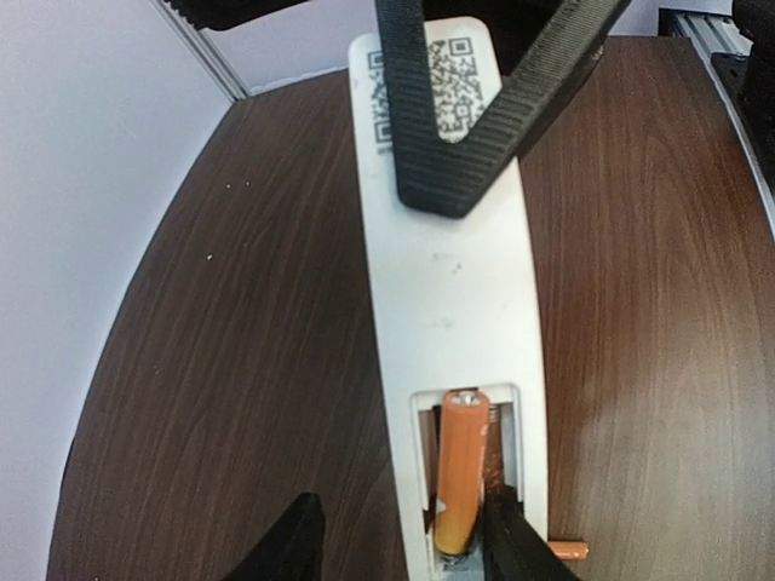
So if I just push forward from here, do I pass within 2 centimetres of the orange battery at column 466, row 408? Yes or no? no
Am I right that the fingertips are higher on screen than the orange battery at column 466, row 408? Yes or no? no
